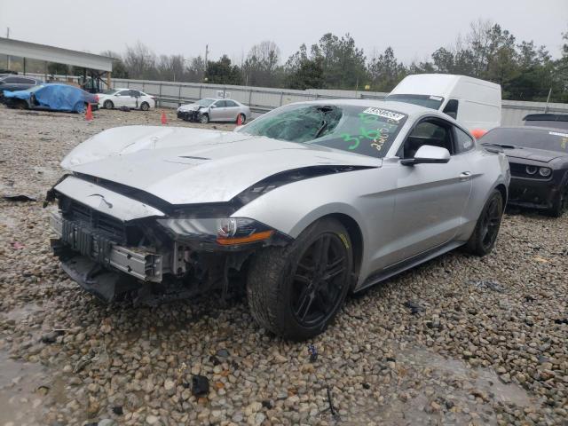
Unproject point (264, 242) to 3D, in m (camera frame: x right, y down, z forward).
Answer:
(-0.10, 0.16, 2.33)

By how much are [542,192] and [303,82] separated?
123 ft

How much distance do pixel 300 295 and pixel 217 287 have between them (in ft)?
1.61

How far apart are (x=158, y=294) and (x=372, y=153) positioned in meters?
1.76

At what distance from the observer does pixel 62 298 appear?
3061mm

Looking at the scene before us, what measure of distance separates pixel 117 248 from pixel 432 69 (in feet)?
169

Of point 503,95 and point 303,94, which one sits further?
point 503,95

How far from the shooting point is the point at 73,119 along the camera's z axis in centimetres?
1711

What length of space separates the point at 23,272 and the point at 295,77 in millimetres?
41826

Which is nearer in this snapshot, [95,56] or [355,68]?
[95,56]

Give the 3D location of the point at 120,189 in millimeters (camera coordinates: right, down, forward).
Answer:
(-936, -134, 2545)

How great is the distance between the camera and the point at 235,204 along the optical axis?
2316 millimetres

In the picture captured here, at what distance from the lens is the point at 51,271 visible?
11.4ft

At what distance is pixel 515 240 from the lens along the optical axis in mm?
5652

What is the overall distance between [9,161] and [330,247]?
6.97m

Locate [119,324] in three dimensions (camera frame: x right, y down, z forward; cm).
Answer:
(-102, 69, 277)

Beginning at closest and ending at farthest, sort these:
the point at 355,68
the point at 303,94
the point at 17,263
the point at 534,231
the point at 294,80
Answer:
the point at 17,263
the point at 534,231
the point at 303,94
the point at 294,80
the point at 355,68

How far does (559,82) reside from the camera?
35.7m

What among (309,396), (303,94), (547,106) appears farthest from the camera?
(303,94)

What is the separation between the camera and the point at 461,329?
317 centimetres

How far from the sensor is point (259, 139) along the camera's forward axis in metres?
3.50

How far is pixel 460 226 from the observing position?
4133 millimetres

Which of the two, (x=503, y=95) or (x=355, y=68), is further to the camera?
(x=355, y=68)
